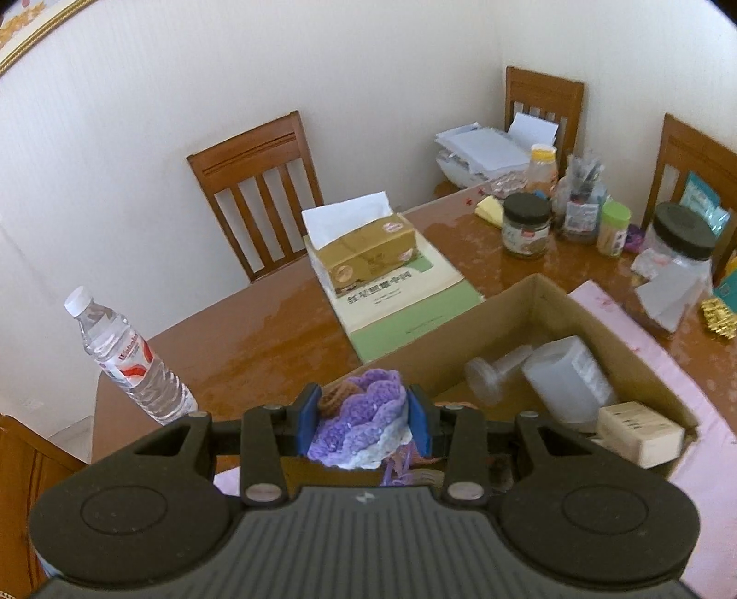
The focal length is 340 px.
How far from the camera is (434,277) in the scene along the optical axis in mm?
450

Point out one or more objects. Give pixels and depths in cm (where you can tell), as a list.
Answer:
- water bottle (131, 362)
- open cardboard box (613, 343): 23.4 cm
- tissue box (369, 254): 43.9 cm
- wooden table (258, 341): 47.1 cm

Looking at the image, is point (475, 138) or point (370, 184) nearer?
point (475, 138)

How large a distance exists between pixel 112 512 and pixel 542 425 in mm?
108

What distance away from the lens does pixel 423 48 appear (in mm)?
972

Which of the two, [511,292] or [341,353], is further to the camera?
[341,353]

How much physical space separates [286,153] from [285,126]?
0.308ft

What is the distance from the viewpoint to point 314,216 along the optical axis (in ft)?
1.569

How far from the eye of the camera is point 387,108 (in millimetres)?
1084

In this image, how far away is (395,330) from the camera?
40.5 centimetres

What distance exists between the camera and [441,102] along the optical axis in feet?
3.732

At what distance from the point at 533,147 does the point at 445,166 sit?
0.697 m

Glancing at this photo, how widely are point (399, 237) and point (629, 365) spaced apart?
1.040 feet

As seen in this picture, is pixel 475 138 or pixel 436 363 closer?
pixel 436 363

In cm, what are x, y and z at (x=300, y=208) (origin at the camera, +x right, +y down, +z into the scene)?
(-22.2, -35.1, 113.3)

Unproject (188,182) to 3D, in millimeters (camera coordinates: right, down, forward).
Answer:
(-578, -419, 966)

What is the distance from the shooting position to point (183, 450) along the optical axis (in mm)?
72

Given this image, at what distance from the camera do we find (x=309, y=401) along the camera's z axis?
0.413 ft
